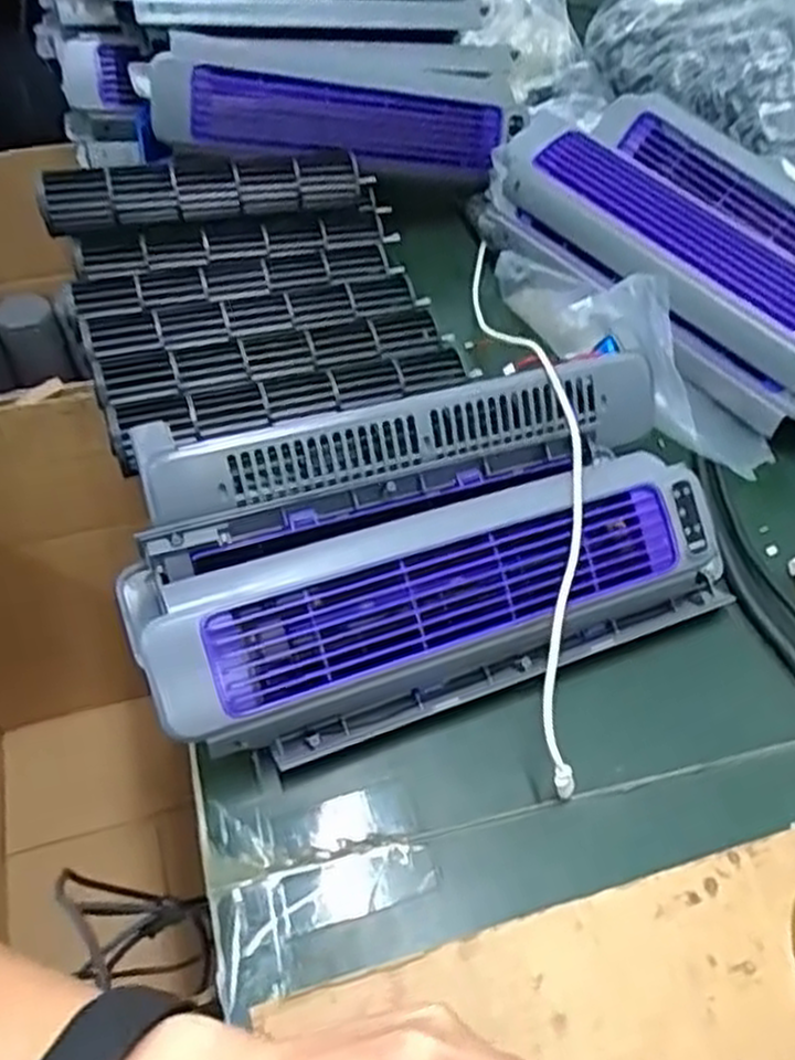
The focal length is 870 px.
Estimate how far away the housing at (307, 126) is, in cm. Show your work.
Opposite edges: (147, 103), (510, 131)
Actual size ≈ 27.2 cm
Apparent size = √((510 - 147)² + (131 - 103)²) = 364 px
Distance from the camera = focal length × actual size / apparent size = 870 × 27.2 / 364 = 65.0 cm
